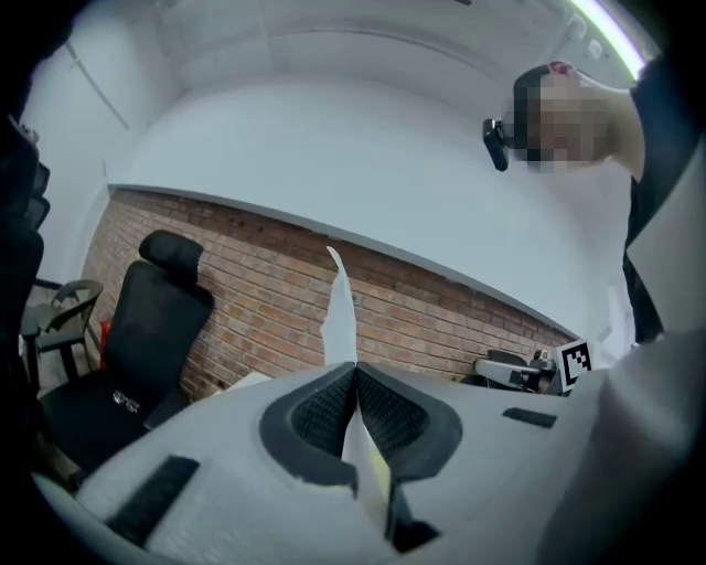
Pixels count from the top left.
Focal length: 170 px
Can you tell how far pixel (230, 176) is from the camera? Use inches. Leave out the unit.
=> 25.4
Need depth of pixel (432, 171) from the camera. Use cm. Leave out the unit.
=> 74.9
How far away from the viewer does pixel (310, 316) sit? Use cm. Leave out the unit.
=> 68.9
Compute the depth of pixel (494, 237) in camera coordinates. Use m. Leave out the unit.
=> 0.701
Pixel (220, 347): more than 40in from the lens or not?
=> no
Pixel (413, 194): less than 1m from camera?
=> yes
